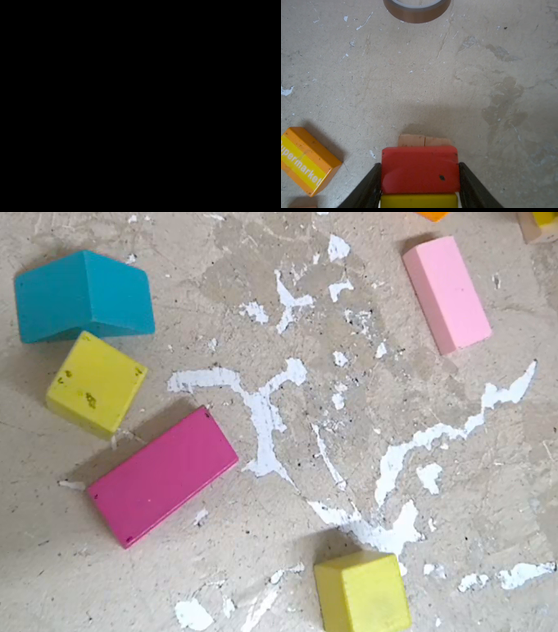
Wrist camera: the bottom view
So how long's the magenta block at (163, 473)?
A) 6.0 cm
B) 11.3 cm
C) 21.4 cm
A
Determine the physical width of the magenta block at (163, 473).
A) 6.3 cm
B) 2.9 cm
B
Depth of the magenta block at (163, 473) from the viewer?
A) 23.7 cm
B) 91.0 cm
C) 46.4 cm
A
